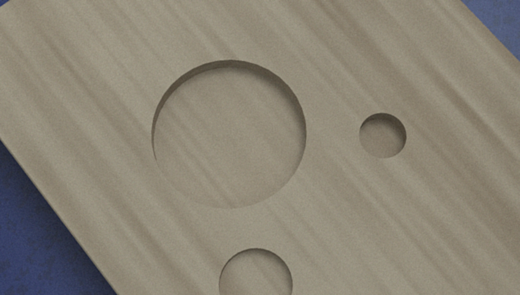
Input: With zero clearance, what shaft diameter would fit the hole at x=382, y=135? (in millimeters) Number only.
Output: 16
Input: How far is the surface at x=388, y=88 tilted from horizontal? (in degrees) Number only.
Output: 0
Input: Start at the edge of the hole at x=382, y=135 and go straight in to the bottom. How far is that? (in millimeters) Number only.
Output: 7
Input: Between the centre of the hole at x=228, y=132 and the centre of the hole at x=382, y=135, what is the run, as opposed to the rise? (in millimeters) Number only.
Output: 51
